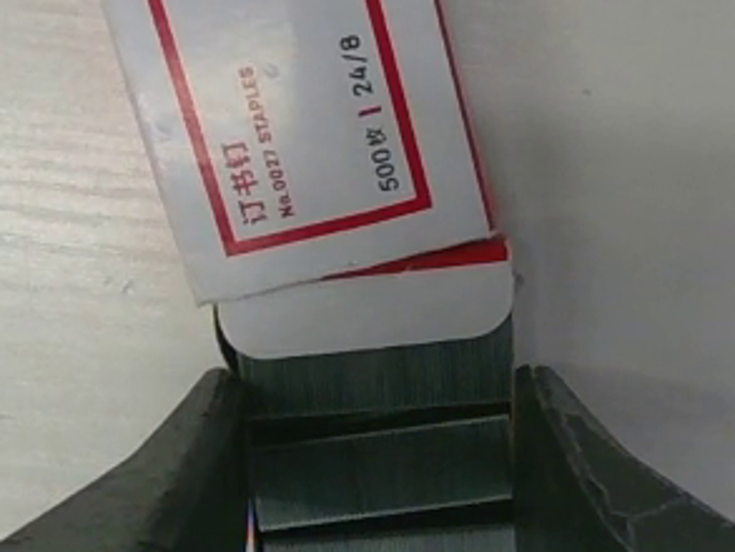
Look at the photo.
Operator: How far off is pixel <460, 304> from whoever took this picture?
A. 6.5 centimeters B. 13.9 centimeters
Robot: B. 13.9 centimeters
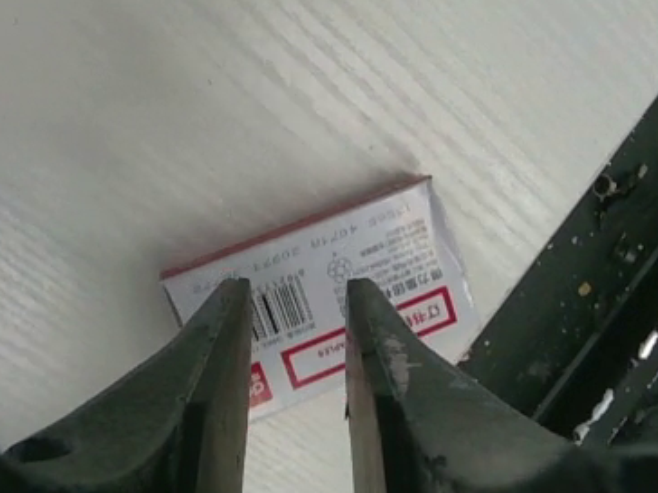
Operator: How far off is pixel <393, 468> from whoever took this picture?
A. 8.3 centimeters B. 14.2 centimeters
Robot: A. 8.3 centimeters
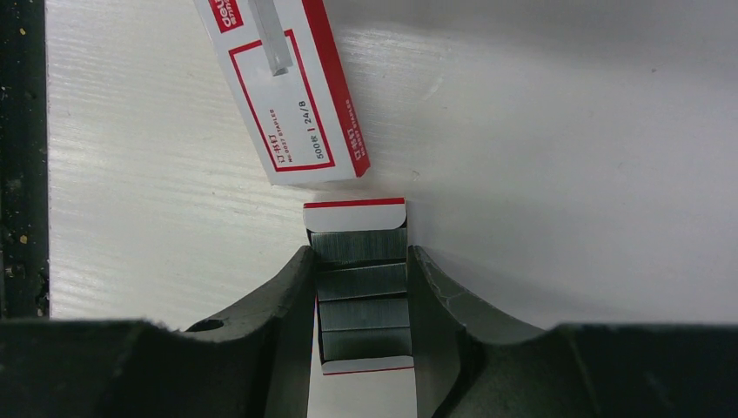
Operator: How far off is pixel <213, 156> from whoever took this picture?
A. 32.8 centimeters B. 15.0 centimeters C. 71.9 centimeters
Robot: B. 15.0 centimeters
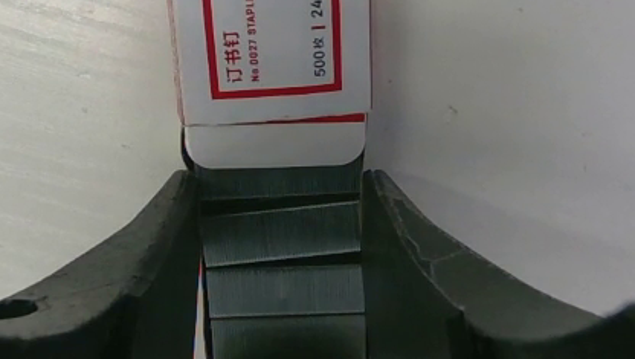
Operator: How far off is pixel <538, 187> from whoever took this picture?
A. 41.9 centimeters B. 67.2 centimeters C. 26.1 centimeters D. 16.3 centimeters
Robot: D. 16.3 centimeters
